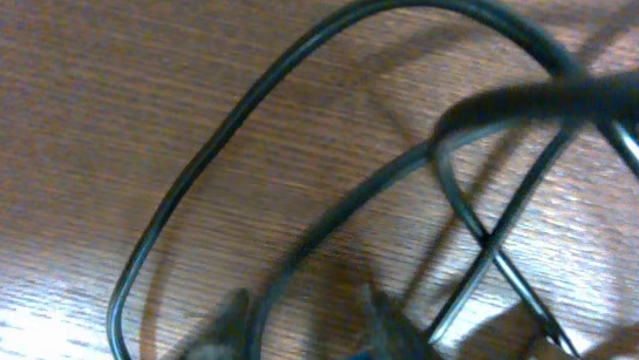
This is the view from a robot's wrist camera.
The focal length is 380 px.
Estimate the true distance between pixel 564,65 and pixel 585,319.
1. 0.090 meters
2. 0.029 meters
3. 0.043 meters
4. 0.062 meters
4
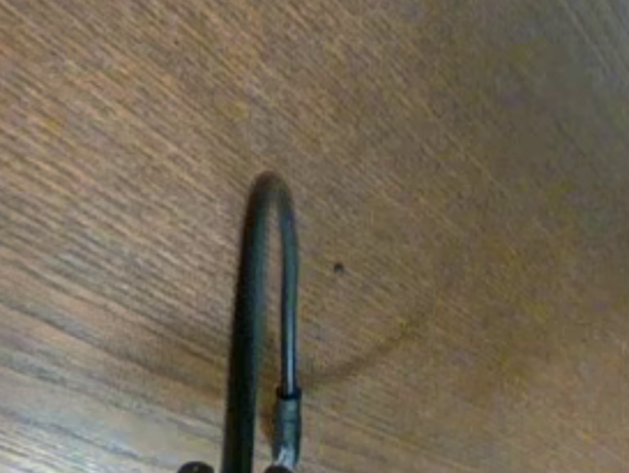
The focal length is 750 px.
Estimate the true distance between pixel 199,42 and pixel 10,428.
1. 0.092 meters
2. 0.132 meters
1
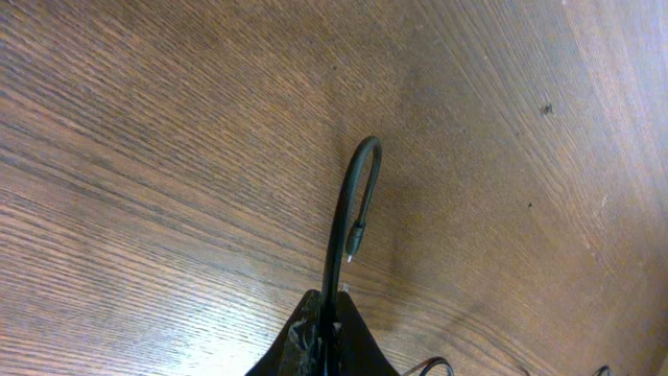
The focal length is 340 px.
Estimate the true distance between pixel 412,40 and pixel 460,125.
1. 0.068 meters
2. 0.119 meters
1
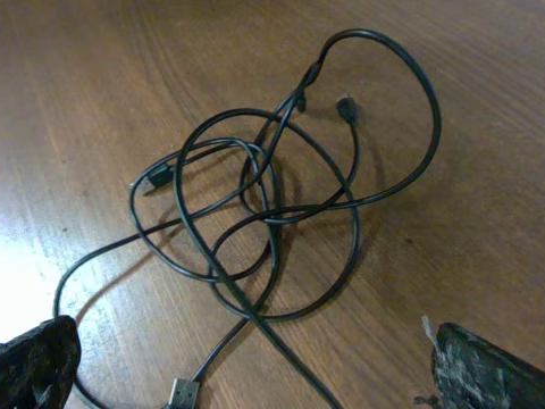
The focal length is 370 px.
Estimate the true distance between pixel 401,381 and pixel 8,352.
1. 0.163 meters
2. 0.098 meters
1
